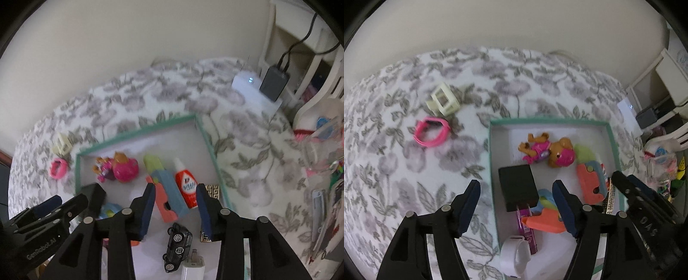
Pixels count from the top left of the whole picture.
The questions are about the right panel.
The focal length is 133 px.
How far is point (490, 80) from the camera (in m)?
0.24
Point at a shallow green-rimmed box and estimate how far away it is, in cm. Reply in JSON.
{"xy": [550, 122], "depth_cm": 20.4}
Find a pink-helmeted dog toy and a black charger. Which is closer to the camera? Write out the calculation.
Pink-helmeted dog toy: pixel (548, 151), depth ~ 18.0 cm
Black charger: pixel (517, 187), depth ~ 14.5 cm
Depths: 14.5 < 18.0
Closer: black charger
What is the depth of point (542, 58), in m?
0.28
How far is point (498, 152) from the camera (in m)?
0.19
